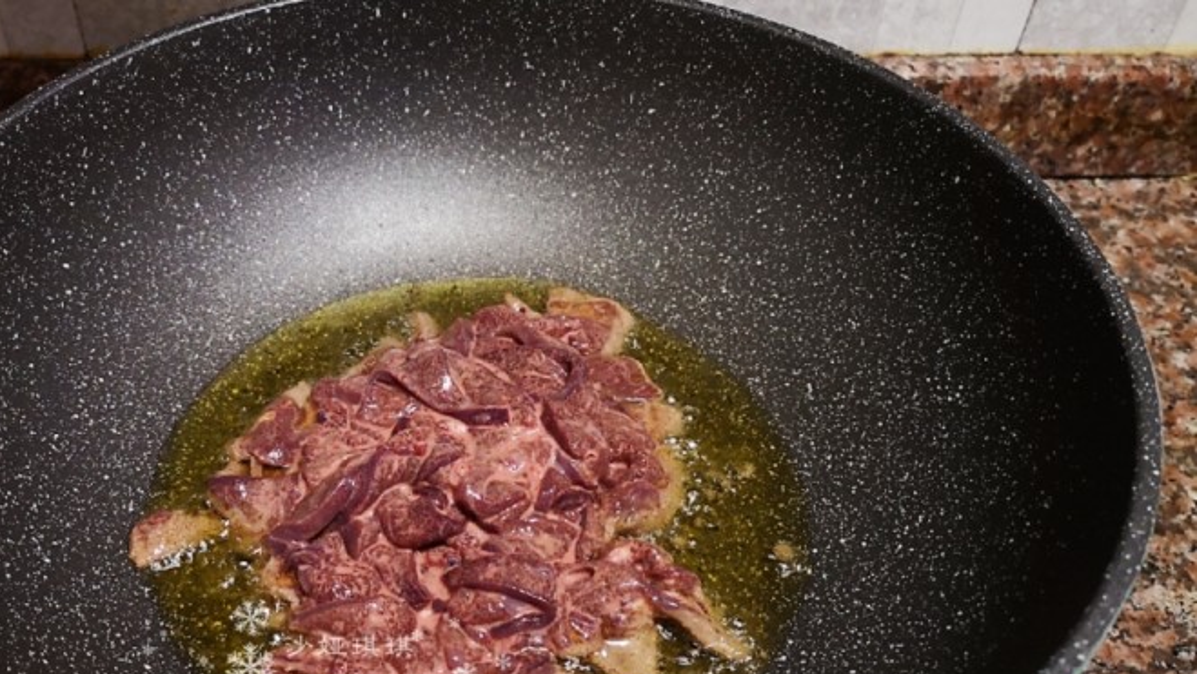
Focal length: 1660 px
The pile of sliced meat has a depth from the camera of 0.439 meters.
